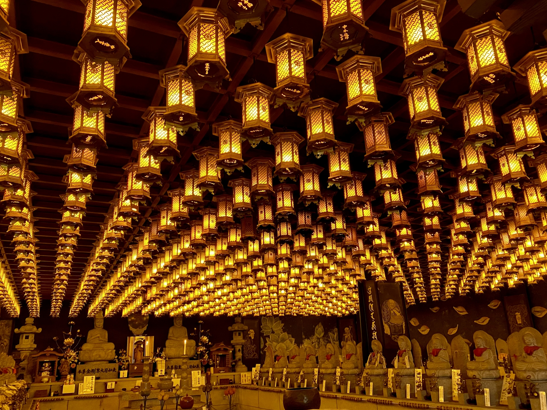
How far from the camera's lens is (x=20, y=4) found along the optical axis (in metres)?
4.49

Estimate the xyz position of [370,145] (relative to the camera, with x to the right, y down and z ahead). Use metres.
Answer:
(1.22, -0.75, 5.49)

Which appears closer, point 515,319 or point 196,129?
point 196,129

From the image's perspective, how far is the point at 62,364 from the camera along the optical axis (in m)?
20.6

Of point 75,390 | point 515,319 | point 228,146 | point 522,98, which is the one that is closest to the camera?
point 228,146

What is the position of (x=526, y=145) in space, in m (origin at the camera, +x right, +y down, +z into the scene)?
(3.22, -0.76, 5.55)

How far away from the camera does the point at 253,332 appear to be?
3130 cm

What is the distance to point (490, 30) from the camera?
4207 mm

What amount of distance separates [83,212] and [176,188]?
1612 millimetres

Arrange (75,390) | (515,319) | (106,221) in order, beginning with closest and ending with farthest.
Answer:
(106,221)
(75,390)
(515,319)

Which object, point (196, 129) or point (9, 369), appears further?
point (9, 369)

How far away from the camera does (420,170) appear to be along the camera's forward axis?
577 cm

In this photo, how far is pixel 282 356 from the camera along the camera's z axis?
16442mm

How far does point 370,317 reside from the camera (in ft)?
52.3

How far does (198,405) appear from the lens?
12.5 metres

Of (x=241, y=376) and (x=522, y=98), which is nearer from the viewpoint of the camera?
(x=522, y=98)

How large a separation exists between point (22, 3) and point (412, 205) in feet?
31.3

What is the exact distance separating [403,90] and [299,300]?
17.6 m

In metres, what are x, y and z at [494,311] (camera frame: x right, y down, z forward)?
(13.25, 6.39, 26.16)

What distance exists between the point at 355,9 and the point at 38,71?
4.20 meters

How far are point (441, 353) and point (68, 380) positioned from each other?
1454cm

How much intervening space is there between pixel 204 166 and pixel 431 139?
3065 millimetres

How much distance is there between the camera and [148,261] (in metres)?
12.9
